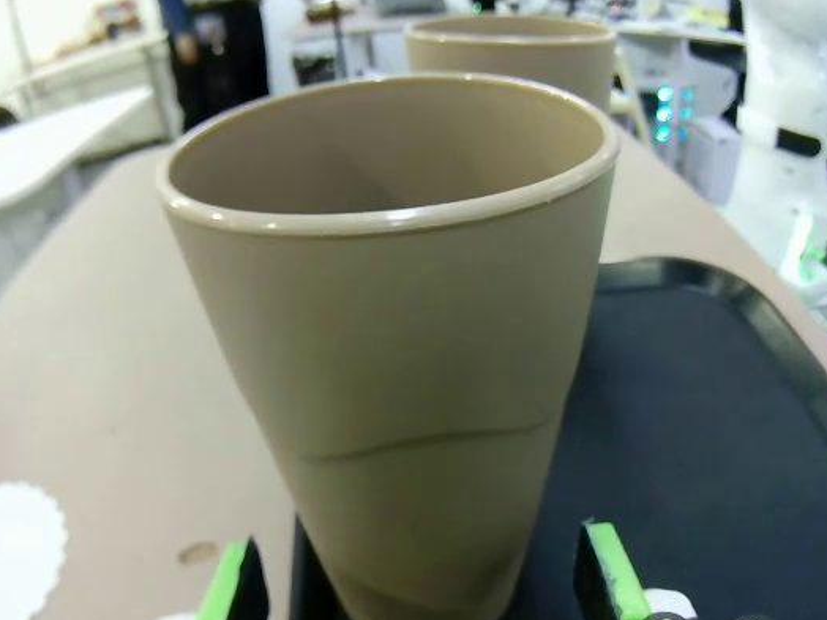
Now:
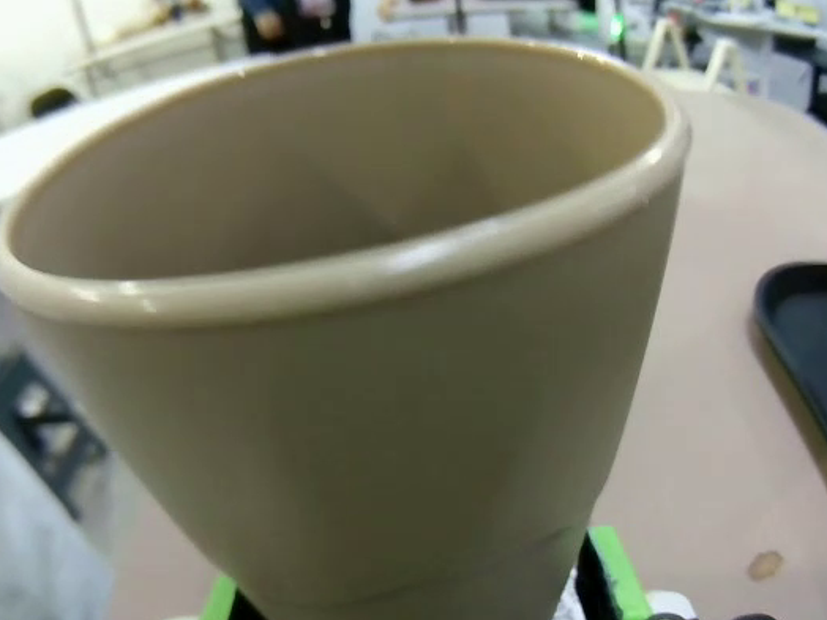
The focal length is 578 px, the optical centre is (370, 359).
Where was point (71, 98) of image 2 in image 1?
[10, 117]
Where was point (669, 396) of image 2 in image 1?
[203, 402]
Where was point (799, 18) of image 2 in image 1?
[711, 22]
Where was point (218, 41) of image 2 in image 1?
[149, 60]
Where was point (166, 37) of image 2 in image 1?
[102, 55]
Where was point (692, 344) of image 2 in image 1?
hidden
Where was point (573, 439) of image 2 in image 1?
on the gripper
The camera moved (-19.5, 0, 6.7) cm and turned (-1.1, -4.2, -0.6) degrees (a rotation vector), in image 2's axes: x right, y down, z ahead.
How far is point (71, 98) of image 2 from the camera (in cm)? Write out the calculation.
Same point in image 1: (10, 117)
Lens distortion: too large to triangulate
Estimated depth ≈ 287.2 cm
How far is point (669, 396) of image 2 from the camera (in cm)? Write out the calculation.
Same point in image 1: (203, 402)
Lens distortion: too large to triangulate
Estimated depth ≈ 22.8 cm
